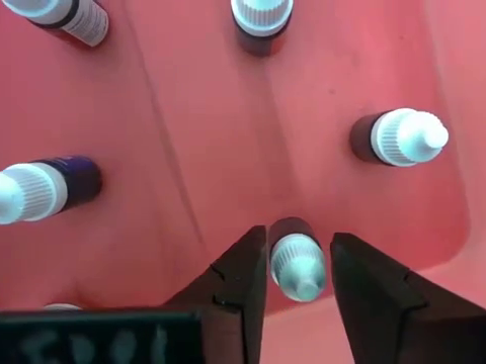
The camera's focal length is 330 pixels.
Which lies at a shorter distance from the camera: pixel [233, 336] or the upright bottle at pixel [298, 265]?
pixel [233, 336]
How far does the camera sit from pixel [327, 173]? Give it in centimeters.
13.0 centimeters
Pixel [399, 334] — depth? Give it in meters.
0.059 meters
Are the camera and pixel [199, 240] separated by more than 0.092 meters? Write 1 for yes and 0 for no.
1
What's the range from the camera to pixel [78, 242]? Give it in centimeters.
13.8 centimeters
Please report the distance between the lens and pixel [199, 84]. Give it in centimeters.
12.8 centimeters
